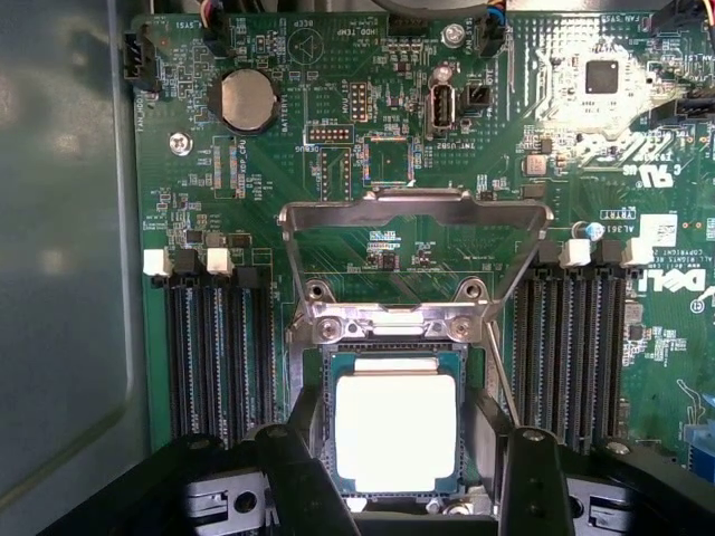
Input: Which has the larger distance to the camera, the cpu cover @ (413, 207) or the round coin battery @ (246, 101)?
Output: round coin battery
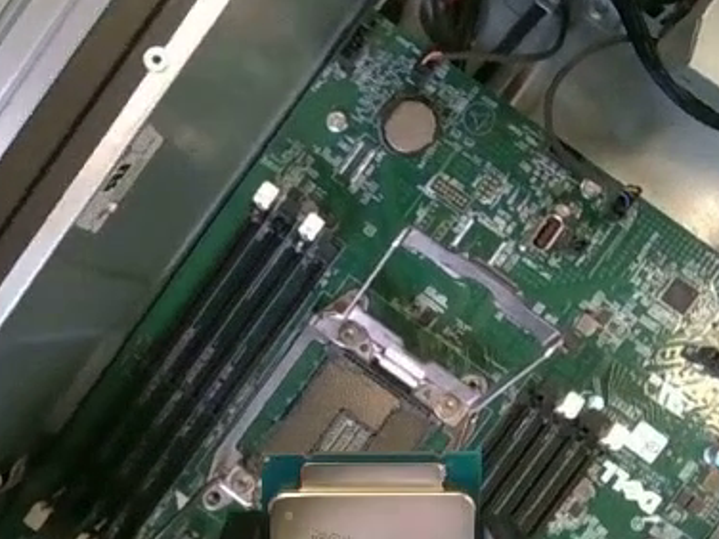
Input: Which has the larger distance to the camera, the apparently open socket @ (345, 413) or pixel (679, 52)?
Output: apparently open socket @ (345, 413)
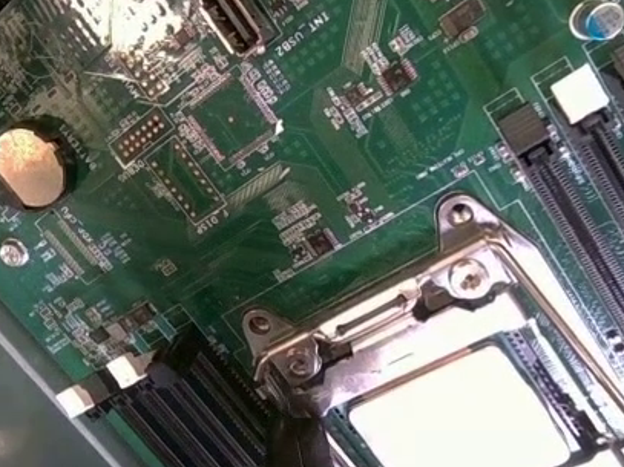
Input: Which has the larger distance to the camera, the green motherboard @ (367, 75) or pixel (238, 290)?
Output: pixel (238, 290)
